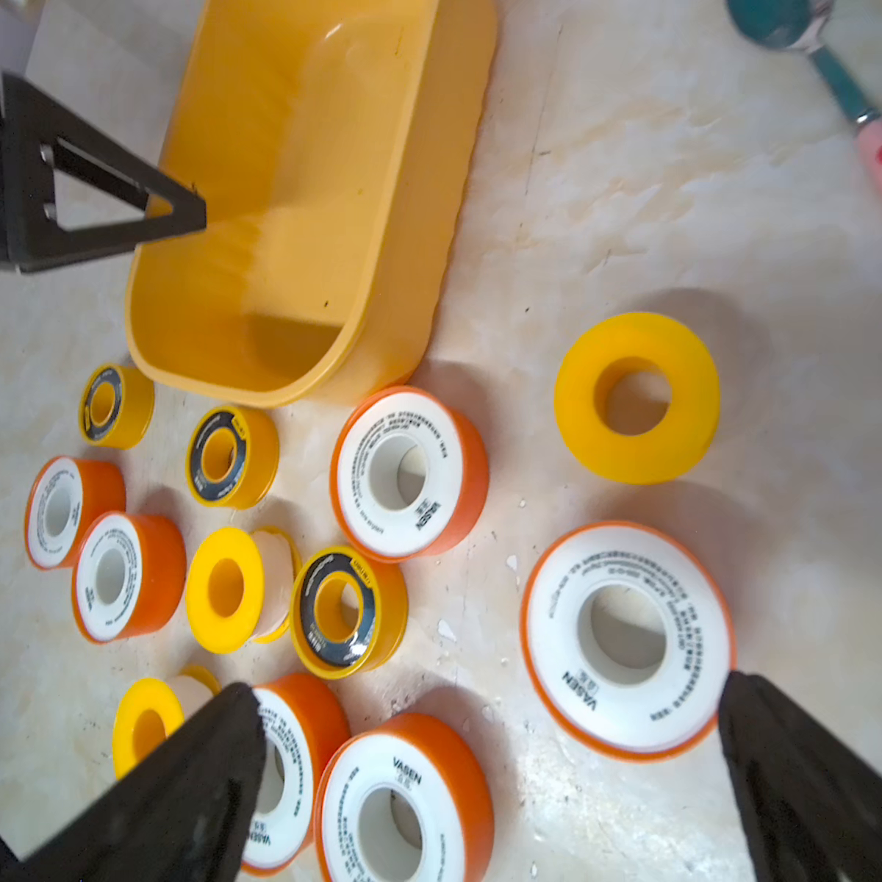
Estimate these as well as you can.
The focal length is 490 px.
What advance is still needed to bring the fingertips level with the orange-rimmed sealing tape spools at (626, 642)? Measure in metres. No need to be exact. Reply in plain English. In the pointing direction, the distance still to close between the jaws and the orange-rimmed sealing tape spools at (626, 642) is 0.07 m.
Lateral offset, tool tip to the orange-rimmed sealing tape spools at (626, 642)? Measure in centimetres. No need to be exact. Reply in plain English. To line the gripper up with the orange-rimmed sealing tape spools at (626, 642), it needs to move 5 cm to the right.
